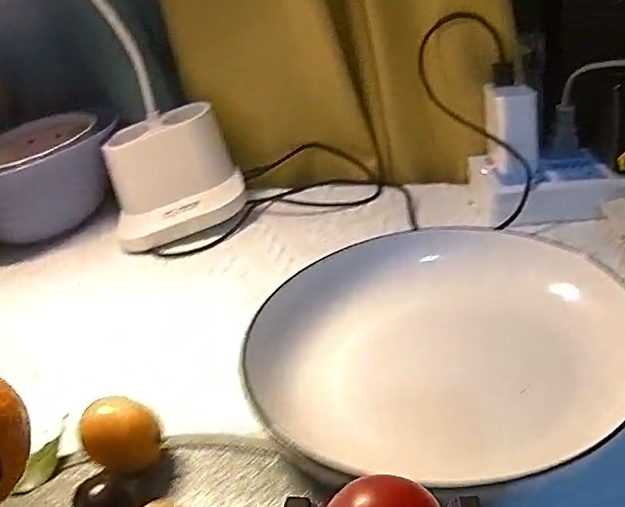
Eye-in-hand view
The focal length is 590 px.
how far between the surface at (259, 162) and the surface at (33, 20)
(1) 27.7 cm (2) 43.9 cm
1
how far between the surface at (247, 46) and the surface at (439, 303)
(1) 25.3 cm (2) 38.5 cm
1
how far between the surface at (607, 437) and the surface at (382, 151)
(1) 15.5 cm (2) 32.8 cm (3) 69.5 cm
2
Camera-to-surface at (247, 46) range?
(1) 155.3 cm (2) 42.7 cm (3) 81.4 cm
2
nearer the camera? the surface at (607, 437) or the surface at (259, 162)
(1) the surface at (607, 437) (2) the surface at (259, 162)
1
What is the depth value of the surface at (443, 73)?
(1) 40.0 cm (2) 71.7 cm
1
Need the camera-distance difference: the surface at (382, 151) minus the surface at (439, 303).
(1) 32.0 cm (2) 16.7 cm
2
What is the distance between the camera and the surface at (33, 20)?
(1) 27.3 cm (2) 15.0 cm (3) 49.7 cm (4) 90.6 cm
3
